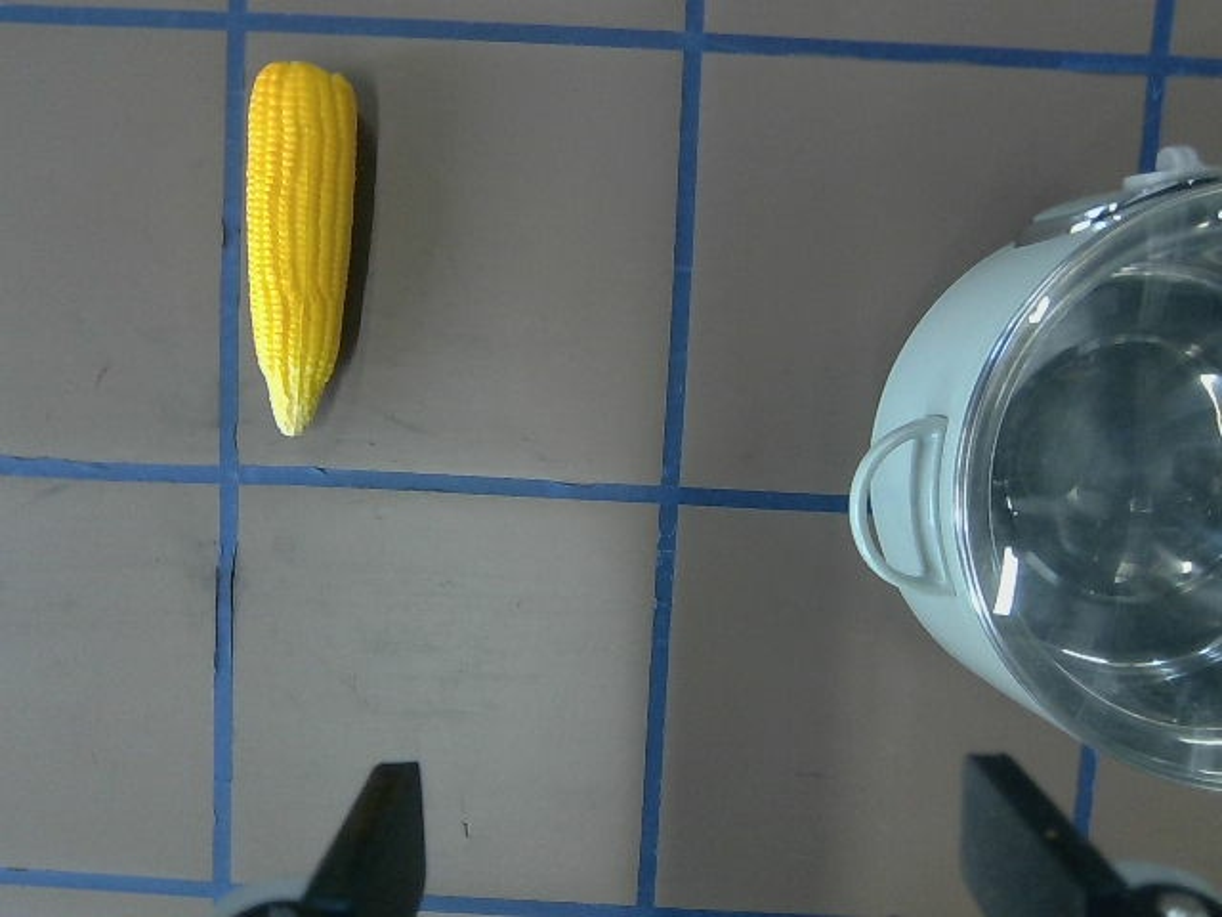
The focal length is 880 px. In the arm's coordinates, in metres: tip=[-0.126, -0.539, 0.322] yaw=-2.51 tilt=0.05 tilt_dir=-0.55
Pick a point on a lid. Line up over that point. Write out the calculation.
Lid: pixel (1089, 497)
Spot straight below the gripper: (649, 529)
Offset right in the image ≈ 0.214 m
Offset up in the image ≈ 0.020 m
Image right, in the arm's axes = (cos(yaw), sin(yaw)) = (cos(-2.51), sin(-2.51)) = (-0.807, -0.590)
Image up, in the arm's axes = (-sin(yaw), cos(yaw)) = (0.590, -0.807)
Move = offset right × image right + offset up × image up = 0.214 × (-0.807, -0.590) + 0.020 × (0.590, -0.807) = (-0.161, -0.142) m
Target = tip + move = (-0.126, -0.539) + (-0.161, -0.142) = (-0.287, -0.681) m
Distance to move = √((-0.161)² + (-0.142)²) = 0.215 m
Lined up before moving (within 0.02 m)? 0.215 ≥ 0.02, so no
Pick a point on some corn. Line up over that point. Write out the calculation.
Corn: pixel (302, 106)
Spot straight below the gripper: (649, 529)
Offset right in the image ≈ -0.167 m
Offset up in the image ≈ 0.214 m
Image right, in the arm's axes = (cos(yaw), sin(yaw)) = (cos(-2.51), sin(-2.51)) = (-0.807, -0.590)
Image up, in the arm's axes = (-sin(yaw), cos(yaw)) = (0.590, -0.807)
Move = offset right × image right + offset up × image up = -0.167 × (-0.807, -0.590) + 0.214 × (0.590, -0.807) = (0.261, -0.074) m
Target = tip + move = (-0.126, -0.539) + (0.261, -0.074) = (0.135, -0.613) m
Distance to move = √(0.261² + (-0.074)²) = 0.271 m
Lined up before moving (within 0.02 m)? 0.271 ≥ 0.02, so no
